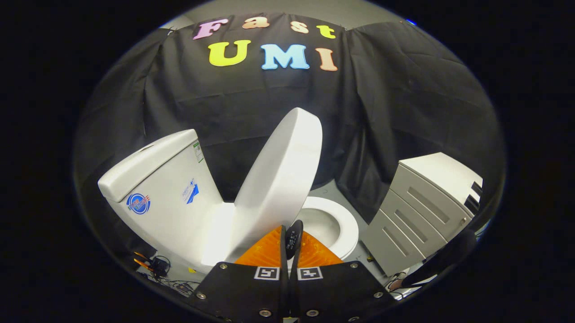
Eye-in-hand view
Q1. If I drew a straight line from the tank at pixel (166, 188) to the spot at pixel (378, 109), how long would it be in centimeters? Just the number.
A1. 119.7

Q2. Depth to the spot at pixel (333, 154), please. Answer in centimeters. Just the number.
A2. 118.9

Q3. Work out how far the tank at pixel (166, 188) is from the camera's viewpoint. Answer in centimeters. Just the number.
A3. 18.9

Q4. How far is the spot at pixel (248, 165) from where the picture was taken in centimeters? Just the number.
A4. 100.7

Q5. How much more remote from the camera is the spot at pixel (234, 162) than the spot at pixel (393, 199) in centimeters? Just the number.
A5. 53.3

